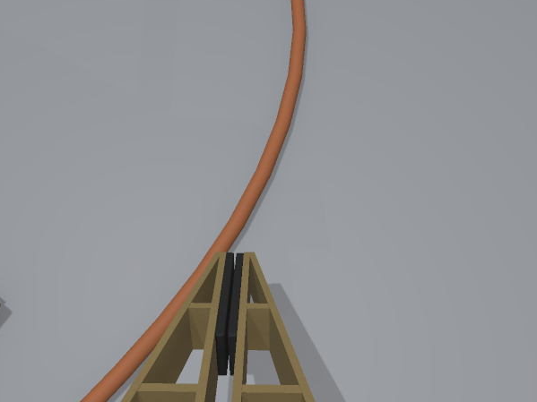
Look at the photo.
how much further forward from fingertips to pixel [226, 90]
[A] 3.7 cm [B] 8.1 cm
[B] 8.1 cm
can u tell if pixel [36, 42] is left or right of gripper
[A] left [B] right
[A] left
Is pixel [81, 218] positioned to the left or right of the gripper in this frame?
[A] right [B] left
[B] left
